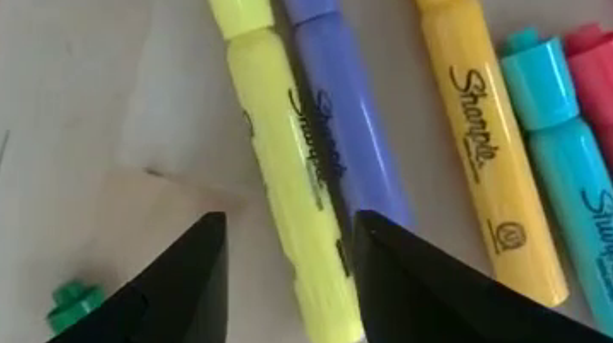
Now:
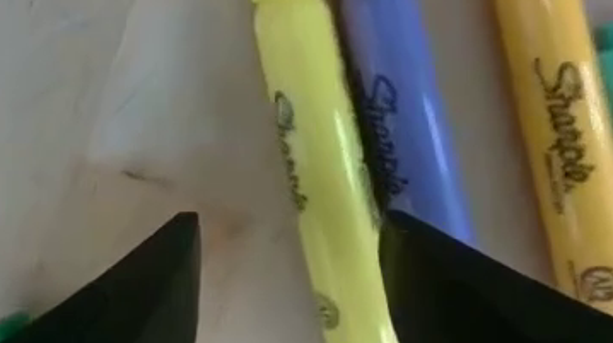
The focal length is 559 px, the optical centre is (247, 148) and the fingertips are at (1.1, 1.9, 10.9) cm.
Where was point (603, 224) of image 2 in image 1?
[510, 190]
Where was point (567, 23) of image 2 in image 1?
[474, 38]
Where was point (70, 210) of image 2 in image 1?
[109, 201]
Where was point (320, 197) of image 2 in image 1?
[283, 183]
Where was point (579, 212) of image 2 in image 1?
[491, 182]
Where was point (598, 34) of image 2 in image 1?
[499, 45]
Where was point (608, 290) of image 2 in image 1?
[516, 240]
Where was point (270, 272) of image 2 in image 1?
[255, 241]
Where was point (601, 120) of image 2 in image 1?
[504, 110]
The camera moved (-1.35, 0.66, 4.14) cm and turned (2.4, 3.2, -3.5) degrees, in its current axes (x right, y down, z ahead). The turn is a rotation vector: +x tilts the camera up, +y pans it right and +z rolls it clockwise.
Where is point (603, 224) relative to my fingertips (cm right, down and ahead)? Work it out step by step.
Same point in image 1: (510, 190)
Lens distortion: small
Corrected for the turn = (510, 190) rotated by (-2.4, -3.2, 3.5) degrees = (470, 227)
Shift in x = 470 - 603 = -133 px
Pixels from centre = 470 - 247 = 223 px
Depth = (focal length * move right - pixels from centre * move ahead) / shift = (559 * (-1.35) - 223 * 4.14) / (-133) = (-754.65 - 923.22) / (-133) = -1677.87 / (-133) = 12.6 cm
Right of the camera = (x - centre x) * depth / focal length = (603 - 247) * 12.6 / 559 = 8.0 cm
Down from the camera = (y - centre y) * depth / focal length = (224 - 148) * 12.6 / 559 = 1.7 cm
From the fingertips = (right, down, depth) - fingertips = (8.0, 1.7, 12.6) - (1.1, 1.9, 10.9) = (6.9, -0.2, 1.7) cm
Between the fingers? no
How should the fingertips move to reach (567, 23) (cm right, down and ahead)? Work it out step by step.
Same point in image 1: (474, 38)
Lens distortion: small
Corrected for the turn = (474, 38) rotated by (-2.4, -3.2, 3.5) degrees = (442, 77)
Shift in x = 442 - 567 = -125 px
Pixels from centre = 442 - 247 = 195 px
Depth = (focal length * move right - pixels from centre * move ahead) / shift = (559 * (-1.35) - 195 * 4.14) / (-125) = (-754.65 - 807.3) / (-125) = -1561.95 / (-125) = 12.5 cm
Right of the camera = (x - centre x) * depth / focal length = (567 - 247) * 12.5 / 559 = 7.2 cm
Down from the camera = (y - centre y) * depth / focal length = (23 - 148) * 12.5 / 559 = -2.8 cm
From the fingertips = (right, down, depth) - fingertips = (7.2, -2.8, 12.5) - (1.1, 1.9, 10.9) = (6.1, -4.7, 1.6) cm
Between the fingers? no
